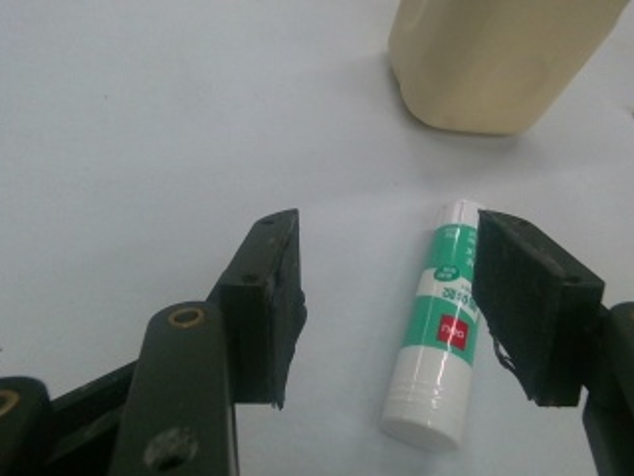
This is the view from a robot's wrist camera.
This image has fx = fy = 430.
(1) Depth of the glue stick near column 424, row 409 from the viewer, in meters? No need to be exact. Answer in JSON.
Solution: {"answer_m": 0.13}
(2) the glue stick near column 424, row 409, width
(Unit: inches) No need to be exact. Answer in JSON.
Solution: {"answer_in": 1}
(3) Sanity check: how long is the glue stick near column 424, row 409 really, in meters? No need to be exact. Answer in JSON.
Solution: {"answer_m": 0.10}
